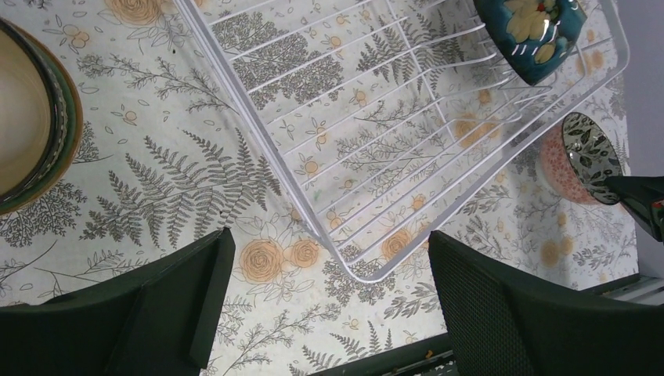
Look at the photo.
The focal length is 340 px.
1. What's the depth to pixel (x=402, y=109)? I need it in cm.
Approx. 37.3 centimeters.
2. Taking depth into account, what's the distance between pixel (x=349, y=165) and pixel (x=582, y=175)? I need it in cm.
Approx. 27.2 centimeters.
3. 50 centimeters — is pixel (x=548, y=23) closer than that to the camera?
Yes.
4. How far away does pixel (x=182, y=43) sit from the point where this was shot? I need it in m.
Approx. 0.281 meters.
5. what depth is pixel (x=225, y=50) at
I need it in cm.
Approx. 29.5 centimeters.
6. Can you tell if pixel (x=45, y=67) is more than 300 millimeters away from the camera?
No.
